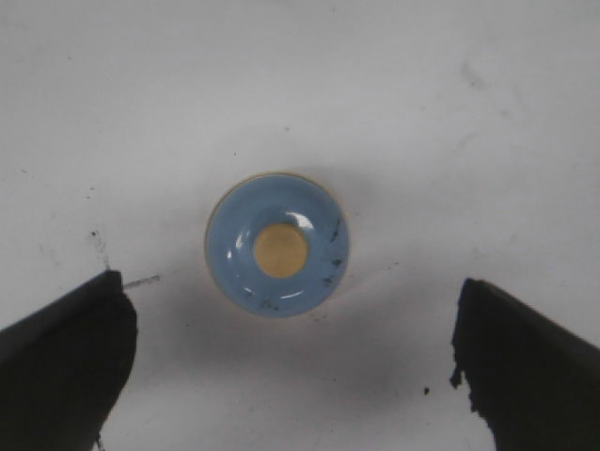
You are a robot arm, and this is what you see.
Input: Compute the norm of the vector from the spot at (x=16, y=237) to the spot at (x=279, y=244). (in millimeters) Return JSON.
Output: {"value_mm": 117}
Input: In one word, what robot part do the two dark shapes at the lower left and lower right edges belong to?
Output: Gripper
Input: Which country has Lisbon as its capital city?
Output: Portugal
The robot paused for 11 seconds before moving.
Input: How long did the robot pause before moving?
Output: 11 seconds
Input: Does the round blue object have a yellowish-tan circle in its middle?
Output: Yes, it does
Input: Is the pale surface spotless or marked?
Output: Marked with dark smudges
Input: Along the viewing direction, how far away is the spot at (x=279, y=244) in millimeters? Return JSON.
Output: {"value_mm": 169}
